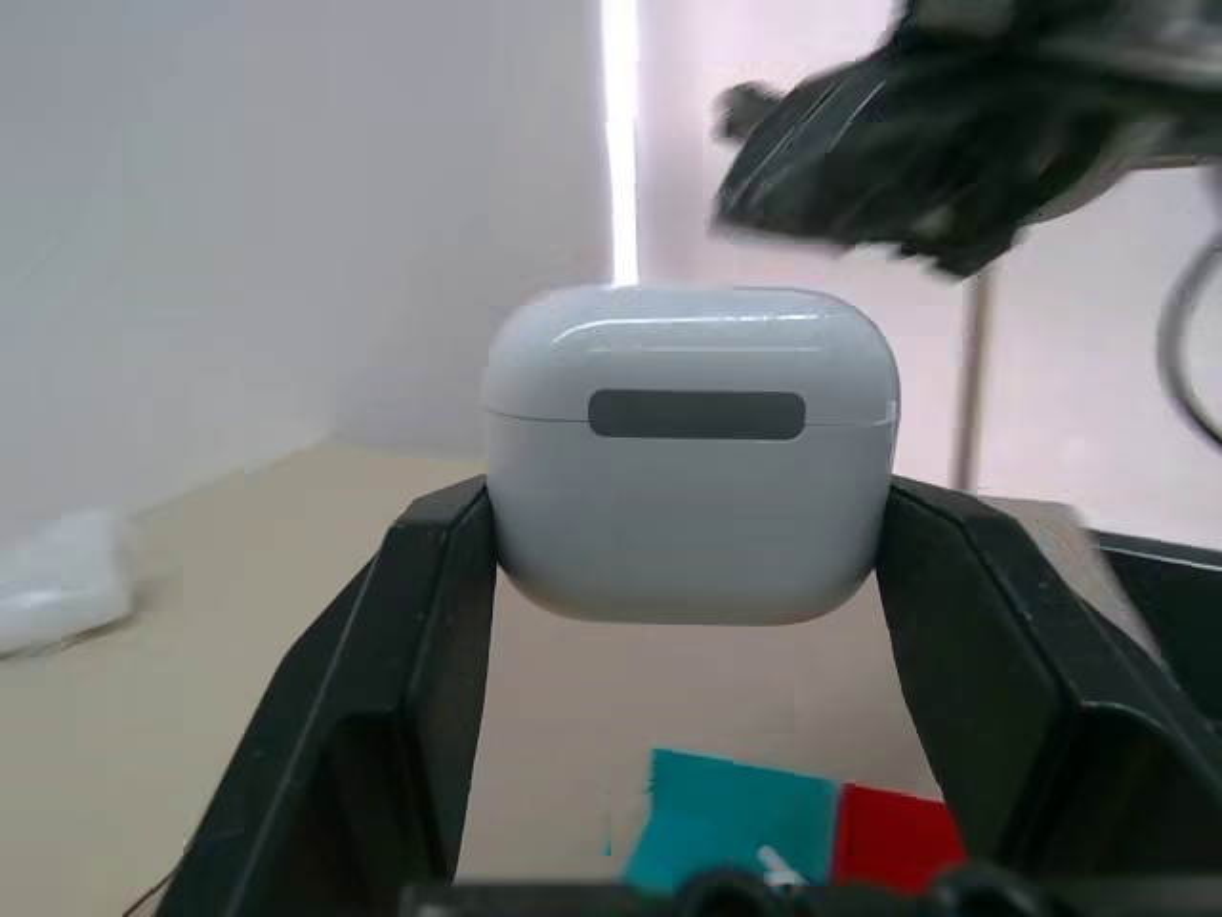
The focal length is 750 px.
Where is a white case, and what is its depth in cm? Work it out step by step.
Position in the image: (694, 440)
Opposite edges: (487, 453), (891, 458)
Apparent span = sqrt((891 - 487)**2 + (458 - 453)**2) = 404 px
Real span ~ 4.7 cm
Depth = focal length * real span / apparent span = 750 * 4.7 / 404 = 8.7 cm
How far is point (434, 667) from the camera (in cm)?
6.5
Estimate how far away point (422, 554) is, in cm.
7.7
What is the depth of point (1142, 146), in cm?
14.0
